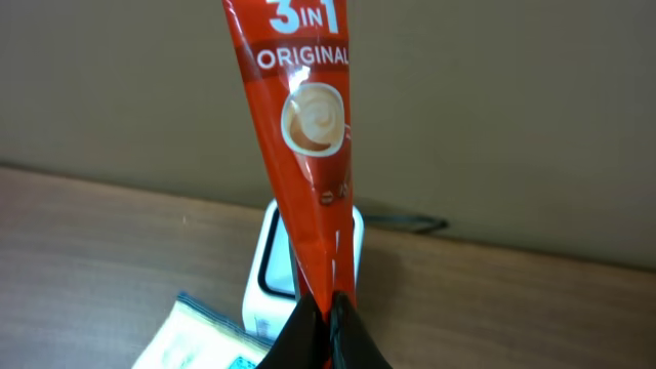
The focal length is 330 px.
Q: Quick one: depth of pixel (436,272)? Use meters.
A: 0.356
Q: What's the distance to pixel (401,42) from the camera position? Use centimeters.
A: 23.4
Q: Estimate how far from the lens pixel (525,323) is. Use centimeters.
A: 32.1
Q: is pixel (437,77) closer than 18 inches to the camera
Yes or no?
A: yes
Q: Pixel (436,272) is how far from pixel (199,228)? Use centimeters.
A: 27.2
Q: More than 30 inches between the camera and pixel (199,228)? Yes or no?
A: no
